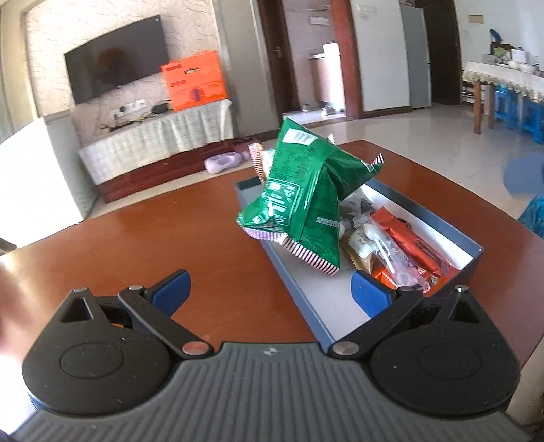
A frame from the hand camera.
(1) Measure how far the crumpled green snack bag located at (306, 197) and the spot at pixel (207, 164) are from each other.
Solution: That's roughly 1.707 meters.
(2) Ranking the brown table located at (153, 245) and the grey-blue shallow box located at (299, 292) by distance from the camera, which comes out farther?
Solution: I think the brown table.
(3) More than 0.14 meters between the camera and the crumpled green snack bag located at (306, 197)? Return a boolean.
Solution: True
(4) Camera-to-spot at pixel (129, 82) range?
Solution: The depth is 1.677 meters.
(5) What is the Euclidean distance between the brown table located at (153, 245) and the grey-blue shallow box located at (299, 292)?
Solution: About 0.249 meters apart.
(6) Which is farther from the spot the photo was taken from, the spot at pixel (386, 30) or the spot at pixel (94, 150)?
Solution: The spot at pixel (386, 30).
